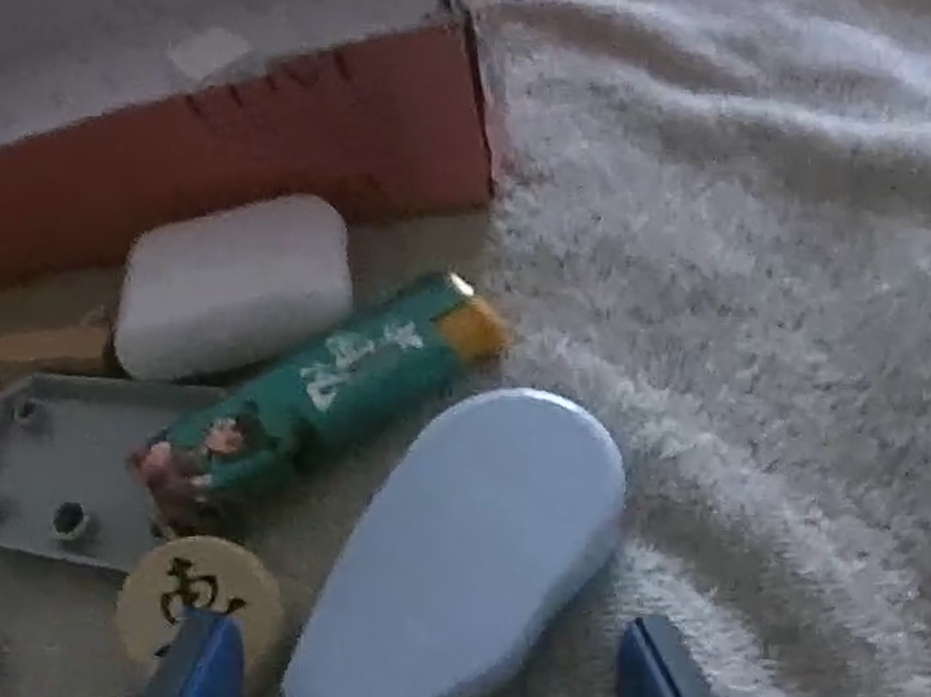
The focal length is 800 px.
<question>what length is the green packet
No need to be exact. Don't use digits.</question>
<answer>Eight centimetres.</answer>
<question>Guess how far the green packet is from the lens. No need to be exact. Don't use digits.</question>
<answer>Fifteen centimetres.</answer>
